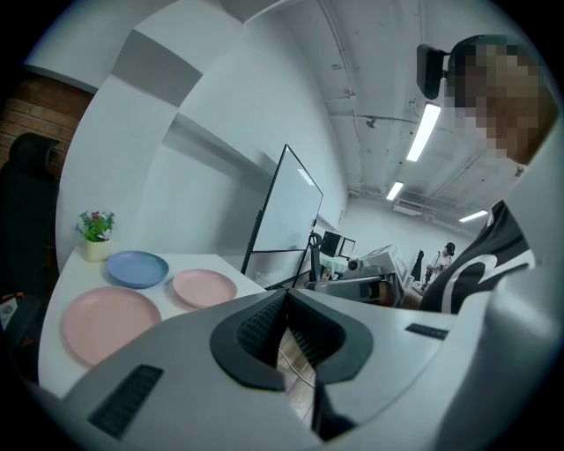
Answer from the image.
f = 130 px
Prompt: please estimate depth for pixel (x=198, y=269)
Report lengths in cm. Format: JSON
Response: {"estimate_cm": 52.8}

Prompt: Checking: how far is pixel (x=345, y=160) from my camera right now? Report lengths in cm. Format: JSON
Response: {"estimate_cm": 323.3}

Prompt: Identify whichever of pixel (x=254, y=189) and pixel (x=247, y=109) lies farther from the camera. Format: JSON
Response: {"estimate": "pixel (x=254, y=189)"}

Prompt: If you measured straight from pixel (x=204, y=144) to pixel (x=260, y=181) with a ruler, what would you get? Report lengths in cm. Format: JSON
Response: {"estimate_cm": 63.7}

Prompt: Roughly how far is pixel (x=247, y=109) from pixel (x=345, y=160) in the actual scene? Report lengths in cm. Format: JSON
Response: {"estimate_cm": 322.9}

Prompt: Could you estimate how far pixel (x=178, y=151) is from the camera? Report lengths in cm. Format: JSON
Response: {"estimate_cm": 63.8}

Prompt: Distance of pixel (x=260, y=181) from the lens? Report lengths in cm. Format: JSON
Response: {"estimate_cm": 130.0}

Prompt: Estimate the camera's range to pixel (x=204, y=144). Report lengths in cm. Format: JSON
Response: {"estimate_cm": 75.7}

